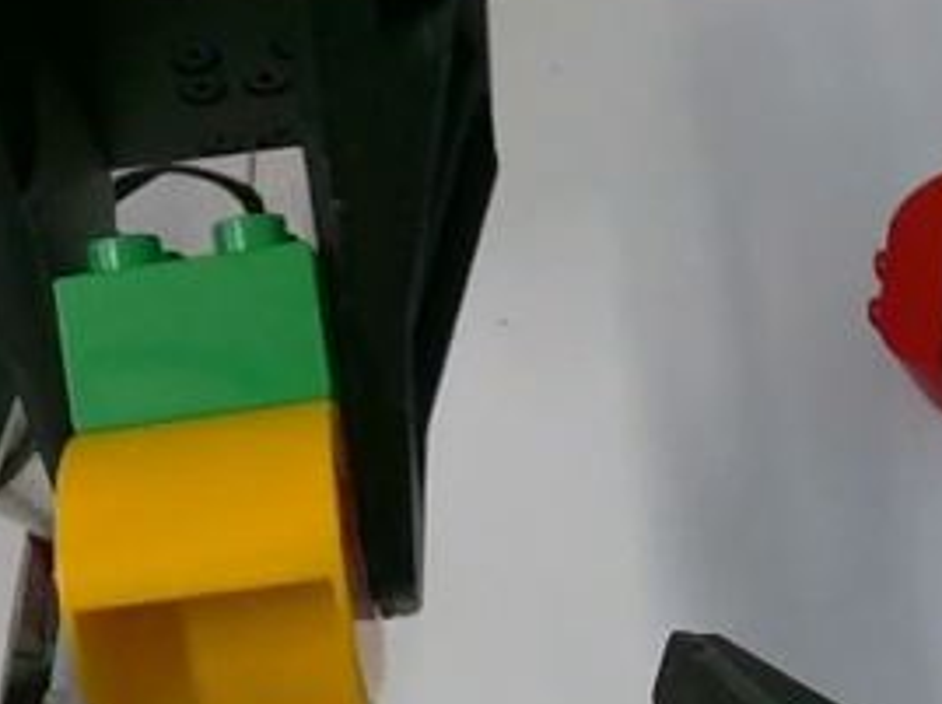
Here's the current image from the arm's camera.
Using top-left origin pixel coordinates, which of the yellow lego at (208, 572) or the green lego at (166, 337) has the minimum vertical coordinate?
The green lego.
Which way should the yellow lego at (208, 572) be pushed to move it toward the middle of the photo, right or left?
Right.
For someone standing in front of the camera and facing it, is the green lego at (166, 337) to their right or left?
Right.
